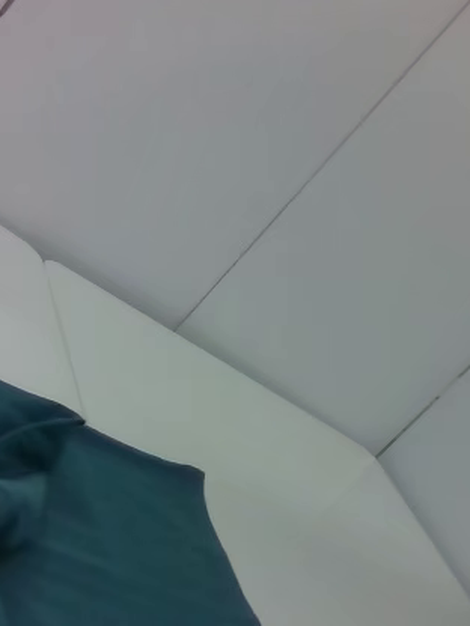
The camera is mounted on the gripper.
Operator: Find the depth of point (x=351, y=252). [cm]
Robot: 112.8
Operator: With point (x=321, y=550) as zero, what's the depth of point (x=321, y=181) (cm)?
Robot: 17.8
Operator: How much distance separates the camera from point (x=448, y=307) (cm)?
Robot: 119.3
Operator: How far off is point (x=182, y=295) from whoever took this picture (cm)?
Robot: 111.5
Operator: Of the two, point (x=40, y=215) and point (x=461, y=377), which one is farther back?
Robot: point (x=461, y=377)
